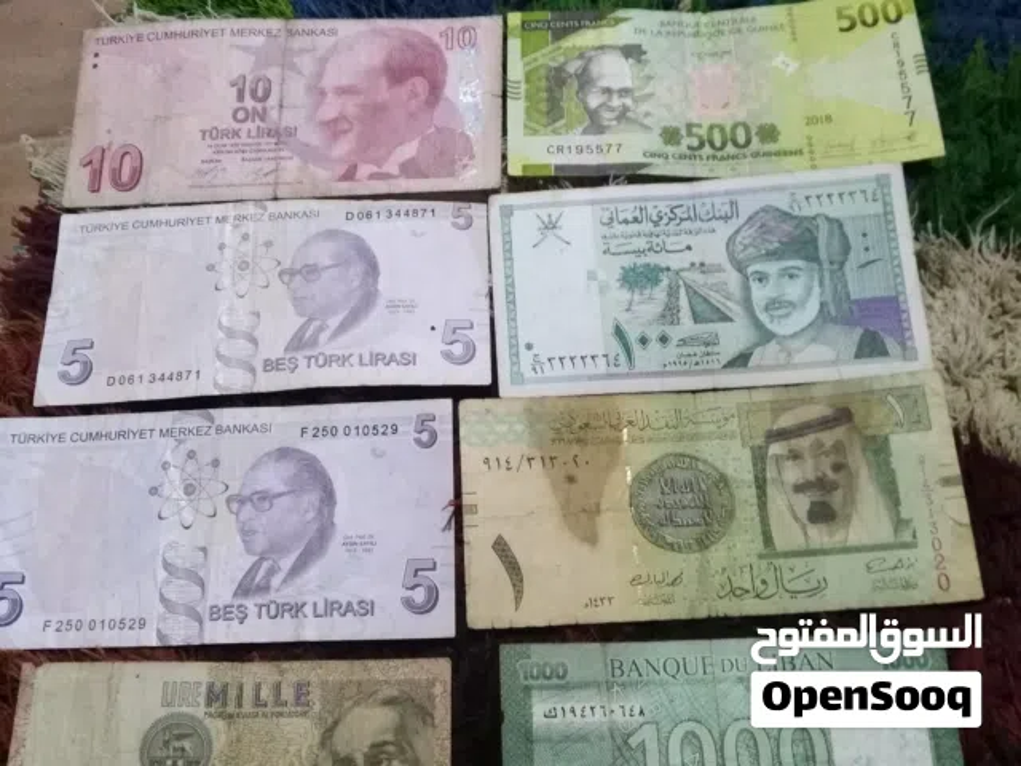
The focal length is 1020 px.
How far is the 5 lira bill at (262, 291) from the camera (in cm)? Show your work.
Opposite edges: (48, 308), (488, 288)
Physical span ≈ 12.9 cm
Span in the image = √((488 - 48)² + (308 - 288)²) = 440 px
Depth = focal length × physical span / span in the image = 1020 × 12.9 / 440 = 29.9 cm
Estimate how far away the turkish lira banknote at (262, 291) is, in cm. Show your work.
Opposite edges: (48, 308), (488, 288)
Physical span ≈ 12.9 cm
Span in the image = √((488 - 48)² + (308 - 288)²) = 440 px
Depth = focal length × physical span / span in the image = 1020 × 12.9 / 440 = 29.9 cm
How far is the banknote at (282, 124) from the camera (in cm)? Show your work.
Opposite edges: (73, 116), (501, 113)
Physical span ≈ 13.5 cm
Span in the image = √((501 - 73)² + (116 - 113)²) = 428 px
Depth = focal length × physical span / span in the image = 1020 × 13.5 / 428 = 32.2 cm
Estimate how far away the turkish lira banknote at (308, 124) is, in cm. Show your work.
Opposite edges: (74, 116), (502, 97)
Physical span ≈ 13.5 cm
Span in the image = √((502 - 74)² + (116 - 97)²) = 428 px
Depth = focal length × physical span / span in the image = 1020 × 13.5 / 428 = 32.2 cm
